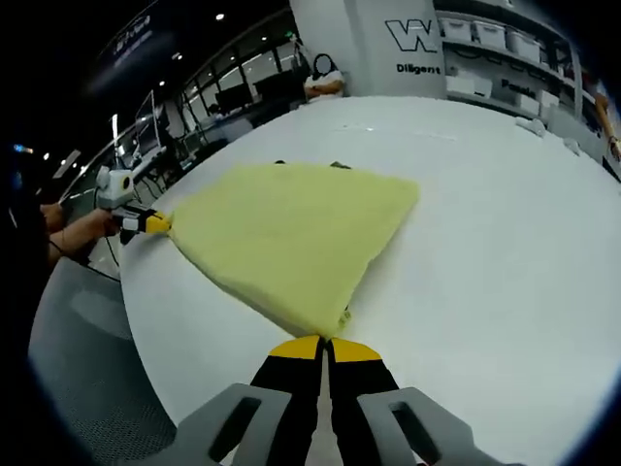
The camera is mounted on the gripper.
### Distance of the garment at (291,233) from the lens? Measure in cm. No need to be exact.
Around 19 cm.

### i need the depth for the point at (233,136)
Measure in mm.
Approximately 2034 mm.

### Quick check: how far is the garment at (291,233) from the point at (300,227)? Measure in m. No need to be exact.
My estimate is 0.01 m.

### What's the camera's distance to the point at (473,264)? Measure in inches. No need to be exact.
About 5 in.

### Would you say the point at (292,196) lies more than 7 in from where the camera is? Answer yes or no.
yes

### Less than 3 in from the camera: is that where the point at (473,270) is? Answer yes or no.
no

